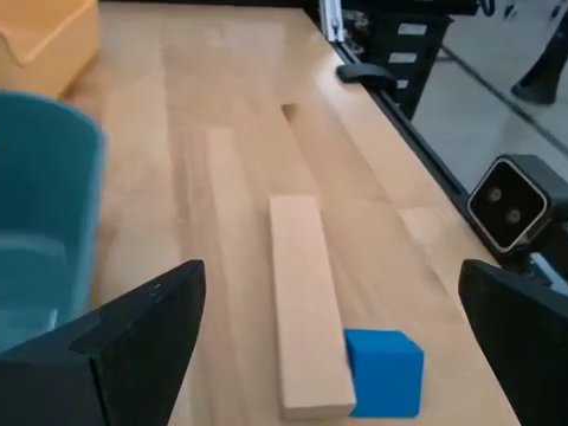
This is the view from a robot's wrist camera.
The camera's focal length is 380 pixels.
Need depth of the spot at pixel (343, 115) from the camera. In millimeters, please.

approximately 334 mm

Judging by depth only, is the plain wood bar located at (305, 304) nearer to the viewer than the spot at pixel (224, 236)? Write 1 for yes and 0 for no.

1

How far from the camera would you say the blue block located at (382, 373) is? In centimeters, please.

approximately 15.8 cm

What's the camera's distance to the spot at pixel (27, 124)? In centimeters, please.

approximately 16.3 cm

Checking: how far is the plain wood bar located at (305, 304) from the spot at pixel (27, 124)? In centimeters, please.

approximately 14.4 cm

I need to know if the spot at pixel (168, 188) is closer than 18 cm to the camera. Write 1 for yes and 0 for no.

0

